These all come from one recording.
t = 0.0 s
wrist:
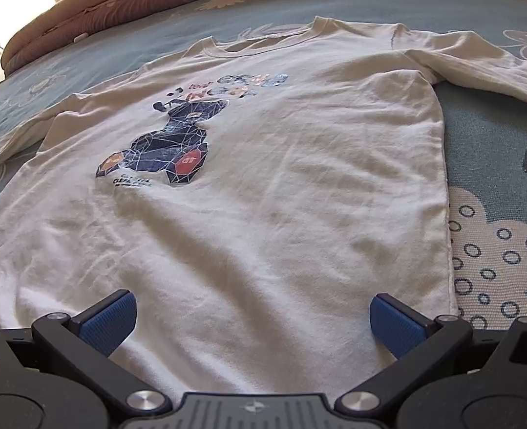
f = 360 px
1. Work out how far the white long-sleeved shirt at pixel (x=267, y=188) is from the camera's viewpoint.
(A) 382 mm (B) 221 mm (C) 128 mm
B
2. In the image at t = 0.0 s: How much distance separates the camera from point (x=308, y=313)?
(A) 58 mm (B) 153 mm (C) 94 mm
B
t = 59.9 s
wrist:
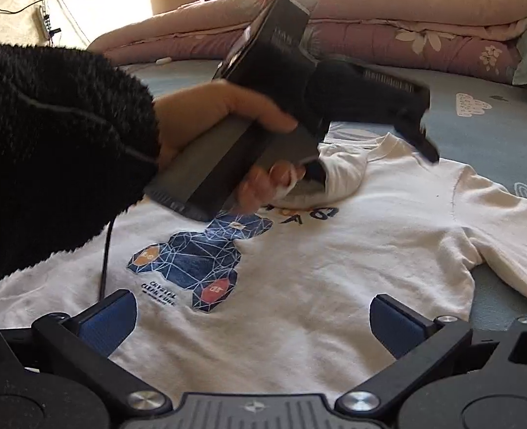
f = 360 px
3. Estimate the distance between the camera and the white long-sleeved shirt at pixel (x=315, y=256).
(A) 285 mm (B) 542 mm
A
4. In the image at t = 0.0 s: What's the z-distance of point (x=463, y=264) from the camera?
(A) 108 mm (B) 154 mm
B
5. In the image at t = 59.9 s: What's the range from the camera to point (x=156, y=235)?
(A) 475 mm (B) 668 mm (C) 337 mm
C
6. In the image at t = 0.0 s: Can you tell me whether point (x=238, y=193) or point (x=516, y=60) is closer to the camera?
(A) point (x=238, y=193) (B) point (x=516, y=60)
A
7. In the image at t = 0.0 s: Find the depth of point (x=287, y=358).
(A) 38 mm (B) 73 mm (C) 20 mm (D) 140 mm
D
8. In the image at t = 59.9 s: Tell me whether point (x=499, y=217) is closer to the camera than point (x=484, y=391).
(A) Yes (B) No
B
